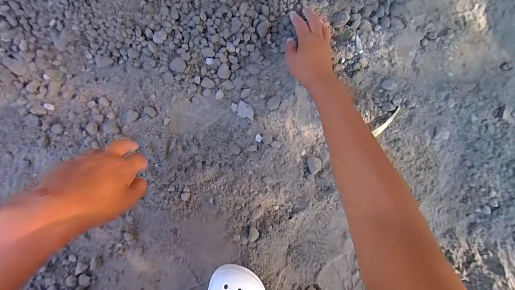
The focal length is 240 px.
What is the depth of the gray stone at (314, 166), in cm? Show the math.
Edges: (314, 156), (314, 174)
Real size ≈ 3.5 cm
Apparent size = 174 - 156 = 18 px
Distance = focal length · real size / apparent size = 240 · 3.5 / 18 = 46.7 cm
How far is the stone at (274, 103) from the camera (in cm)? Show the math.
Edges: (274, 95), (274, 110)
Real size ≈ 2.8 cm
Apparent size = 110 - 95 = 15 px
Distance = focal length · real size / apparent size = 240 · 2.8 / 15 = 44.8 cm
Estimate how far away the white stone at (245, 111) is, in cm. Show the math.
Edges: (243, 100), (243, 117)
Real size ≈ 3.2 cm
Apparent size = 117 - 100 = 17 px
Distance = focal length · real size / apparent size = 240 · 3.2 / 17 = 45.2 cm
